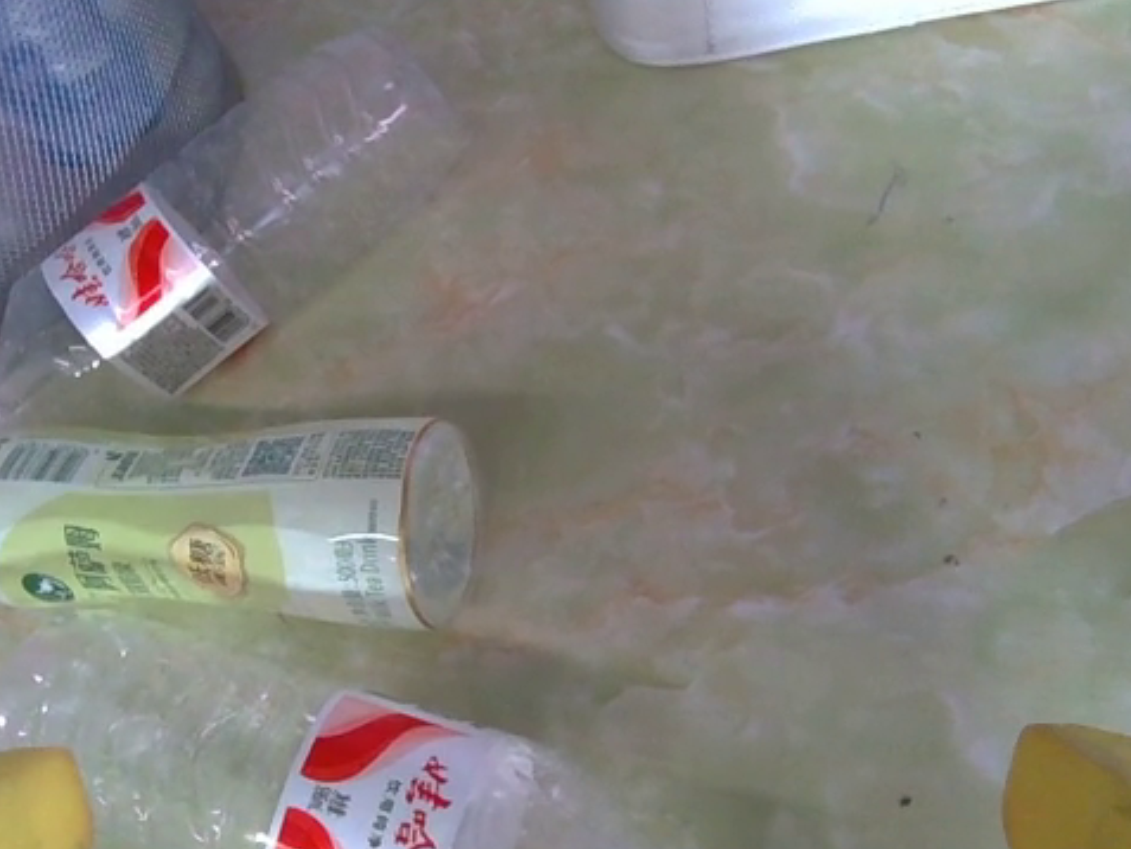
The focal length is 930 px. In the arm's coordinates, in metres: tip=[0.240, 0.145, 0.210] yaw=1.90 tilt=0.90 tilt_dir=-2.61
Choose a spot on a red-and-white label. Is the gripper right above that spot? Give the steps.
Red-and-white label: at (385, 776)
Where the gripper would land: (718, 830)
Gap right in the picture ≈ -0.077 m
Gap up in the picture ≈ 0.013 m
Picture right, in the arm's axes = (cos(yaw), sin(yaw)) = (cos(1.90), sin(1.90)) = (-0.323, 0.946)
Picture up, in the arm's axes = (-sin(yaw), cos(yaw)) = (-0.946, -0.323)
Move = gap right * picture right + gap up * picture up = -0.077 * (-0.323, 0.946) + 0.013 * (-0.946, -0.323) = (0.013, -0.077) m
Goal = tip + move = (0.240, 0.145) + (0.013, -0.077) = (0.253, 0.068) m
Distance to move = sqrt(0.013^2 + (-0.077)^2) = 0.078 m
Lined up (within 0.02 m)? 0.078 >= 0.02, so no
